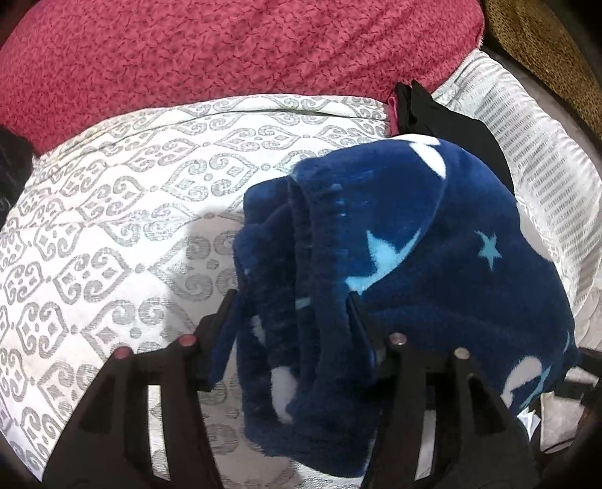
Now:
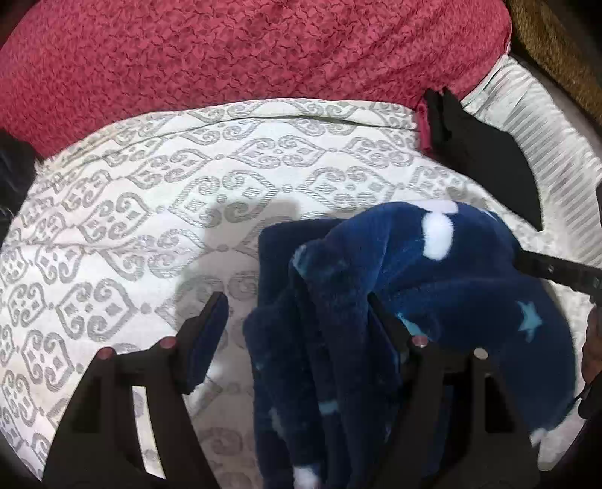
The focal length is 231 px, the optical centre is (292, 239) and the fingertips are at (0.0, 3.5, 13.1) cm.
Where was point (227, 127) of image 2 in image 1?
[213, 120]
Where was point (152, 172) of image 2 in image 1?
[146, 158]
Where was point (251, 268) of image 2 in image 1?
[234, 229]
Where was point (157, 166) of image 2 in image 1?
[150, 153]
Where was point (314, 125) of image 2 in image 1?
[290, 116]
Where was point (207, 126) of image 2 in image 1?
[195, 119]
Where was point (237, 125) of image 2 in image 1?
[221, 117]
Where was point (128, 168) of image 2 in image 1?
[123, 156]
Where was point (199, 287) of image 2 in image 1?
[188, 246]
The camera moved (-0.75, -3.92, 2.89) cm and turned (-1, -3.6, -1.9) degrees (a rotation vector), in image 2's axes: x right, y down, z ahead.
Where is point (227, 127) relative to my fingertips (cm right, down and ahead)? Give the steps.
Same point in image 1: (213, 120)
Lens distortion: too large to triangulate
Depth by eye ~ 27.5 cm
Right of the camera ~ -8.8 cm
Down from the camera ~ -15.0 cm
From the fingertips = (right, down, depth) - fingertips = (-8.8, -15.0, 27.5) - (0.0, 3.5, 13.1) = (-8.8, -18.5, 14.4) cm
Would the fingertips close on that exact spot? no
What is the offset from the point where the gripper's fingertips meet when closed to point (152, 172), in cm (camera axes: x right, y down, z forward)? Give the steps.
Same point in image 1: (146, 158)
Lens distortion: too large to triangulate
Depth by eye ~ 23.4 cm
Right of the camera ~ -17.0 cm
Down from the camera ~ -8.2 cm
From the fingertips = (right, down, depth) - fingertips = (-17.0, -8.2, 23.4) - (0.0, 3.5, 13.1) = (-17.0, -11.7, 10.3) cm
Would the fingertips close on that exact spot? no
